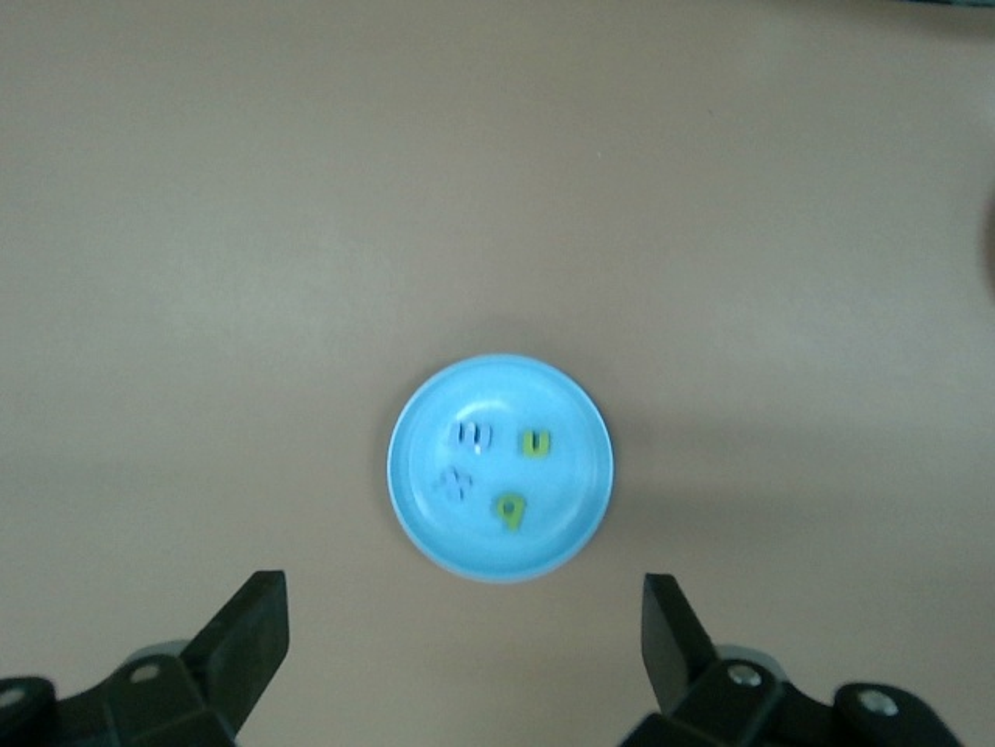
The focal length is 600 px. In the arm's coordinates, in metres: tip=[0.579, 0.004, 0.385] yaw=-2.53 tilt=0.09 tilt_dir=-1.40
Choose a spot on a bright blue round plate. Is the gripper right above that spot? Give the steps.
Bright blue round plate: pixel (499, 458)
Where the gripper would land: (475, 447)
Error right in the image ≈ 0.022 m
Error up in the image ≈ -0.011 m
Image right, in the arm's axes = (cos(yaw), sin(yaw)) = (cos(-2.53), sin(-2.53)) = (-0.819, -0.574)
Image up, in the arm's axes = (-sin(yaw), cos(yaw)) = (0.574, -0.819)
Move = error right × image right + error up × image up = 0.022 × (-0.819, -0.574) + (-0.011) × (0.574, -0.819) = (-0.024, -0.004) m
Goal = tip + move = (0.579, 0.004) + (-0.024, -0.004) = (0.555, 0.000) m
Length of the move = √((-0.024)² + (-0.004)²) = 0.024 m
Lined up (within 0.02 m)? 0.024 ≥ 0.02, so no
